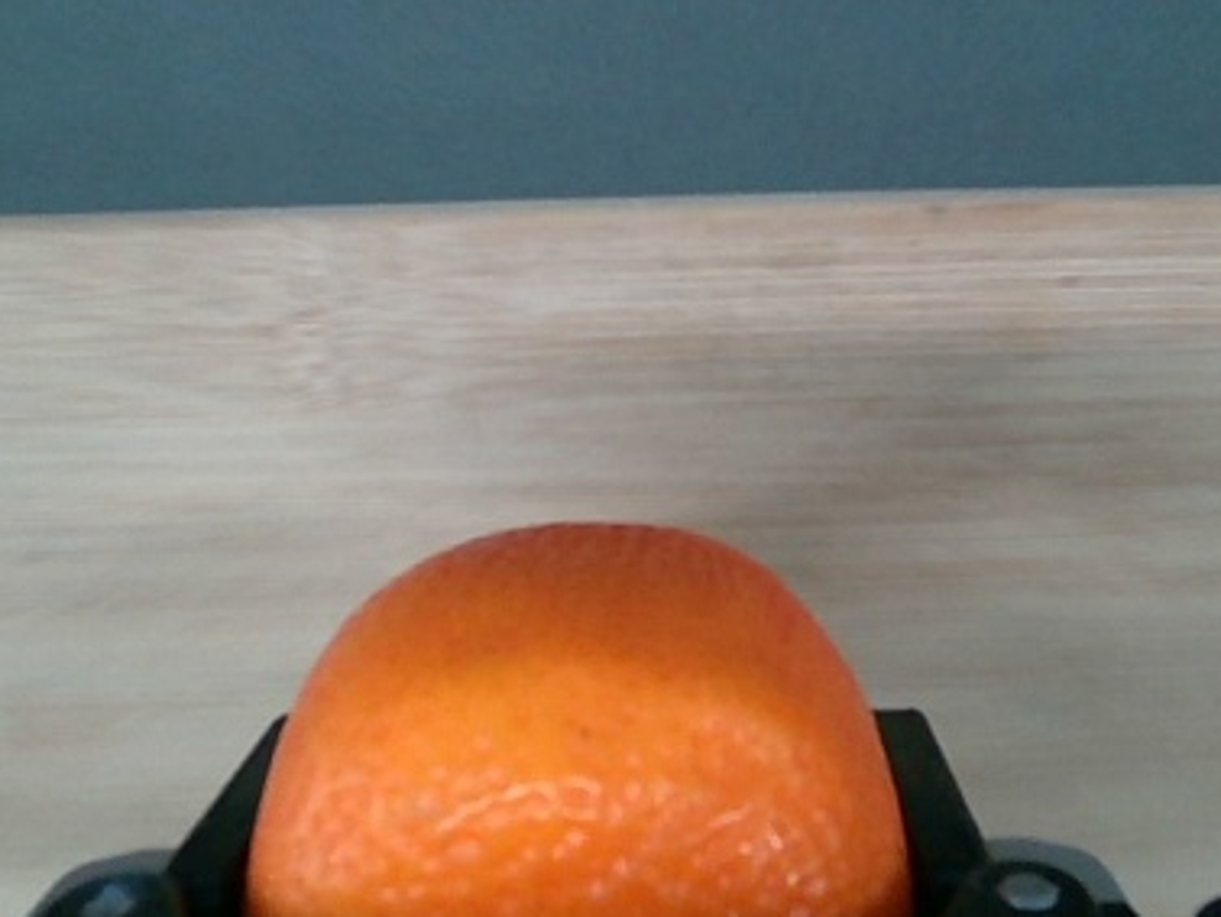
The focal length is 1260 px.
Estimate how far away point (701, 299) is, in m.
0.222
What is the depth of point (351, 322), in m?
0.224
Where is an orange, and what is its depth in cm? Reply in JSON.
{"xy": [578, 857], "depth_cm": 10.3}
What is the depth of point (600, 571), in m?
0.126
